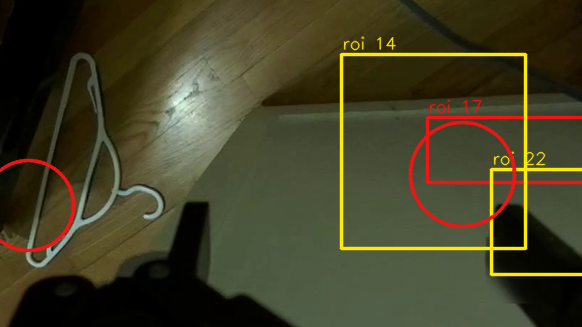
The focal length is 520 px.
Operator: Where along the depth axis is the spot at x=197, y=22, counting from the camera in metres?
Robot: 0.806
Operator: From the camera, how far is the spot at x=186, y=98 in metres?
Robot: 0.845
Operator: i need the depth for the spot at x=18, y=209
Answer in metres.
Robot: 0.935
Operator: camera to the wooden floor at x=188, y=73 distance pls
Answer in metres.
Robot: 0.832
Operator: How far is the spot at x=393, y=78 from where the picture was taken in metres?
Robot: 0.813
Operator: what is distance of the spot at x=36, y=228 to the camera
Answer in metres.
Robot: 0.943
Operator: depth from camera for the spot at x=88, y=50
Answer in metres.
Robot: 0.831
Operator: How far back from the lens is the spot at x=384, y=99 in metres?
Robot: 0.824
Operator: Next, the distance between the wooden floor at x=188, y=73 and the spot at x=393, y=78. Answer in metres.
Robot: 0.320
